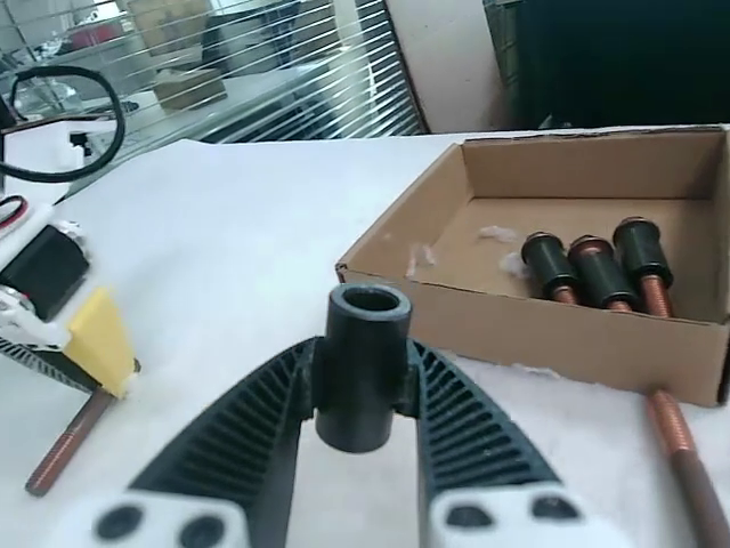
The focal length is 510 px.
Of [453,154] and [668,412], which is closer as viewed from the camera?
[668,412]

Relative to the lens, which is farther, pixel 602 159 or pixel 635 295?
pixel 602 159

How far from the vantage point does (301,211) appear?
0.422 meters

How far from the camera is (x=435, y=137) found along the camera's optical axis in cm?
49.8

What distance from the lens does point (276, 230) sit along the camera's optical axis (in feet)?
1.320

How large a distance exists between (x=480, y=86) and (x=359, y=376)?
1.430 m

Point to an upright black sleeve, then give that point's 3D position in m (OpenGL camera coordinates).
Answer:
[365, 325], at (-0.002, -0.011, -0.113)

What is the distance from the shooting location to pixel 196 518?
0.073 m

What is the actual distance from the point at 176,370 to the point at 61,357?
65 millimetres

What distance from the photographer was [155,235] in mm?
453

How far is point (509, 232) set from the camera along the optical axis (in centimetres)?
30.5

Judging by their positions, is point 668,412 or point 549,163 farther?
point 549,163

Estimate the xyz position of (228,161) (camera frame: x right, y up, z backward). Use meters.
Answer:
(-0.170, 0.131, -0.598)

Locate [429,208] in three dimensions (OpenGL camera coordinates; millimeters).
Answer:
(33, 40, -313)

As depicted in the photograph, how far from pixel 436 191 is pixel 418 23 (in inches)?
38.63

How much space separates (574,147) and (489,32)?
50.72 inches

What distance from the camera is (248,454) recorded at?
0.090 metres

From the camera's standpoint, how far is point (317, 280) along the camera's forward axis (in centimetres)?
32.3
